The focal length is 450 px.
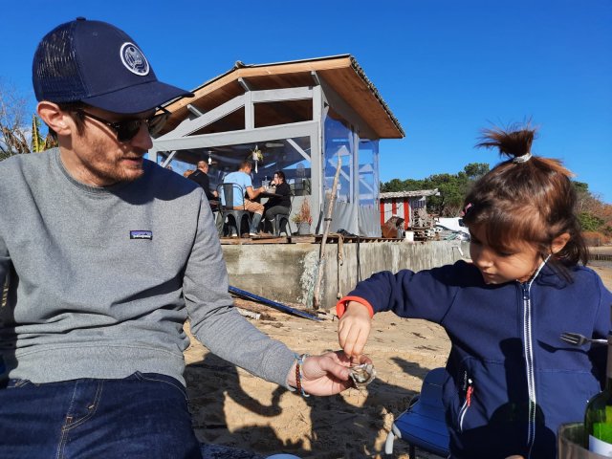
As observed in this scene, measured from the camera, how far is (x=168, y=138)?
11.1m

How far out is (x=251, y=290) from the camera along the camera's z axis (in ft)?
25.8

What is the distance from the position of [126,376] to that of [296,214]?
8.42m

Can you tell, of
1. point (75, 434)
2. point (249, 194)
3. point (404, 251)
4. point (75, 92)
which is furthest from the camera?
point (404, 251)

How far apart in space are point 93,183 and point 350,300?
1.15m

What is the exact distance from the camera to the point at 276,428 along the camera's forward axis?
314cm

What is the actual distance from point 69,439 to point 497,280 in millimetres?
1593

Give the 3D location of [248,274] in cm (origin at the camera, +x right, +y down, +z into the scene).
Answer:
(-101, 79, 789)

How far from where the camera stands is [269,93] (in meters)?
10.3

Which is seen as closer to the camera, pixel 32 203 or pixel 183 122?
pixel 32 203

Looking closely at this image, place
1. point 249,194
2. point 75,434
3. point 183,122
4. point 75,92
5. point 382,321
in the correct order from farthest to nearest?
point 183,122 > point 249,194 > point 382,321 > point 75,92 > point 75,434

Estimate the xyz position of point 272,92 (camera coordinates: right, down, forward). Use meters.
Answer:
(-0.77, -3.13, 10.34)

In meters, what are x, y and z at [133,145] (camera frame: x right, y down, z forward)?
(-0.68, -0.33, 1.79)

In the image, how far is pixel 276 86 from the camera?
34.4ft

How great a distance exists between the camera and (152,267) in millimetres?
1812

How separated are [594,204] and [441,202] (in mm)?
27497

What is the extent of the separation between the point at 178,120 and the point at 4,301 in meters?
10.4

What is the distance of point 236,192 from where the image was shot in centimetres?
862

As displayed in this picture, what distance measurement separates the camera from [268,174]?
10664 mm

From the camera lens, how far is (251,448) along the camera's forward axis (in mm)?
2889

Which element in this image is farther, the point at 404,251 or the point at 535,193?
the point at 404,251

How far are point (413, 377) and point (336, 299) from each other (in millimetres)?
4064

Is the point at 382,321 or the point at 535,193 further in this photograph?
the point at 382,321
